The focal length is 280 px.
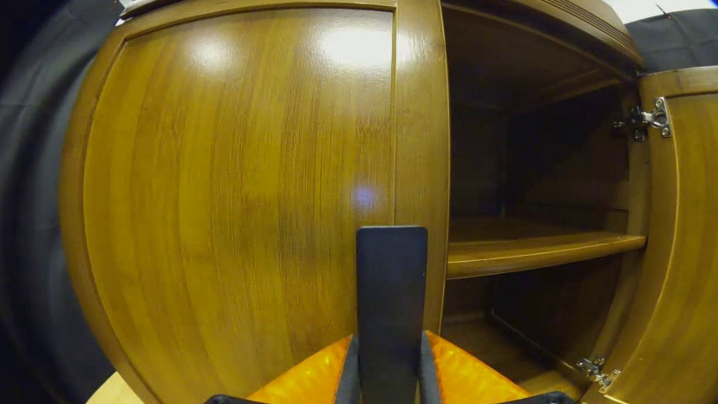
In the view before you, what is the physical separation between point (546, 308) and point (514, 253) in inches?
12.00

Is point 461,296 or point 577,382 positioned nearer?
point 577,382

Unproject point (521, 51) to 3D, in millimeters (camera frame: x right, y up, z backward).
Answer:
(153, 171, -199)

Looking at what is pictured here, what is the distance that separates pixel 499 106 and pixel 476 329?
524 mm

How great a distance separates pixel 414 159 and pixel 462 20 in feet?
0.494

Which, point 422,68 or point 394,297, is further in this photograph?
point 422,68

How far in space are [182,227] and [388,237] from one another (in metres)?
0.112

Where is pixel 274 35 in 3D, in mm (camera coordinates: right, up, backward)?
(-52, 110, -129)

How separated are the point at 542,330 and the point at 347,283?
425 mm

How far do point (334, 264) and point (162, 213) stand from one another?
4.09 inches

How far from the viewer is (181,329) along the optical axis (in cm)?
13.2

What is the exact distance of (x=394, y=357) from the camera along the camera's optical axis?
0.114 m

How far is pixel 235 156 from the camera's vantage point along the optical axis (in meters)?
0.133

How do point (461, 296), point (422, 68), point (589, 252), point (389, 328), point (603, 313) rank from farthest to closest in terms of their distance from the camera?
point (461, 296) > point (603, 313) > point (589, 252) > point (422, 68) > point (389, 328)

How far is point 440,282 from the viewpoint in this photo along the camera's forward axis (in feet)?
0.481

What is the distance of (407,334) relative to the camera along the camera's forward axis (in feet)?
0.375

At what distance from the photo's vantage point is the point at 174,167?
128 millimetres

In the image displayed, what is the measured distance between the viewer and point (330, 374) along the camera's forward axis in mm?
94

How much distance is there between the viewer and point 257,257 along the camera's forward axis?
13.7cm

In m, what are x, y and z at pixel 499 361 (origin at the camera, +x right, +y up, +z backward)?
(0.249, -0.332, -0.381)

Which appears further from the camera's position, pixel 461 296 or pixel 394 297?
pixel 461 296

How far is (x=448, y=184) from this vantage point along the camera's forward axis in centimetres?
14.7

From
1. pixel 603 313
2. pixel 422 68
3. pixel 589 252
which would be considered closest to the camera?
pixel 422 68
